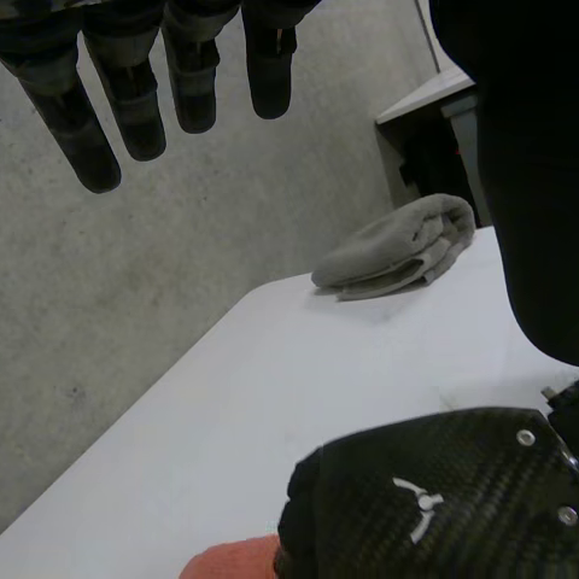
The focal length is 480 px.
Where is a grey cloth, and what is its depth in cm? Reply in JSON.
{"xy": [411, 246], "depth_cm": 60.7}
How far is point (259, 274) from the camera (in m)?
1.039
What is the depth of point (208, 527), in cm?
40.5
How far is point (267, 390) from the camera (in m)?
0.575
